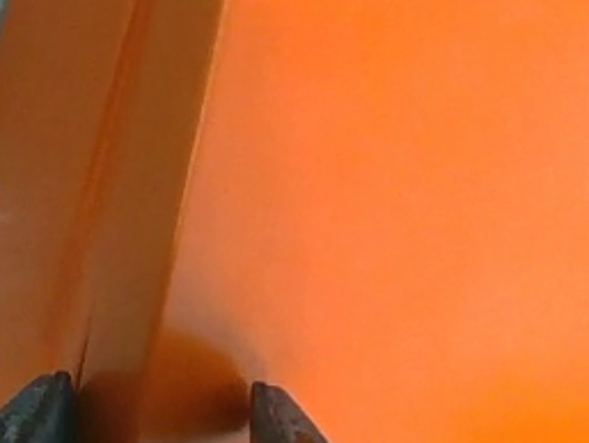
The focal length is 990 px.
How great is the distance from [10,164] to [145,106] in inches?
1.84

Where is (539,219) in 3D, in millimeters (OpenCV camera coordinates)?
(43, 0, 181)

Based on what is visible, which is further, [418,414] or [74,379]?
[418,414]

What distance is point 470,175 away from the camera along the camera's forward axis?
167 mm

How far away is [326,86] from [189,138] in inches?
0.90

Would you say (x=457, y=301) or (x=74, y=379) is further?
(x=457, y=301)

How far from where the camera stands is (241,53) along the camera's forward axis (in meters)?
0.13

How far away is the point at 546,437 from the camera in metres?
0.20

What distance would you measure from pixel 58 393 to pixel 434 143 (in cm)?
7.1

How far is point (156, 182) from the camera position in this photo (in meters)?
0.14

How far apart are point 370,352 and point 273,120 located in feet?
0.15

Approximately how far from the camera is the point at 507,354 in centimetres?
18.8

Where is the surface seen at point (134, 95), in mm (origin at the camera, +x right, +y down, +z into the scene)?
(-24, -18, 144)

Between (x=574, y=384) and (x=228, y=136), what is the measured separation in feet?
0.34

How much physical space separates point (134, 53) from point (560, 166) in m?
0.08

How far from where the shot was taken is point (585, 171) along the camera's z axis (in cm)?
18.5

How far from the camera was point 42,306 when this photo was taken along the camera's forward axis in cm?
16.2

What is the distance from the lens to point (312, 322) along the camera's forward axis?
154 millimetres

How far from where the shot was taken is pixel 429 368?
17.5 cm

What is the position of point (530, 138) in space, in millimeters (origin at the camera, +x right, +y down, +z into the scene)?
(40, -14, 174)

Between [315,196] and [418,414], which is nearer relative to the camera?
[315,196]
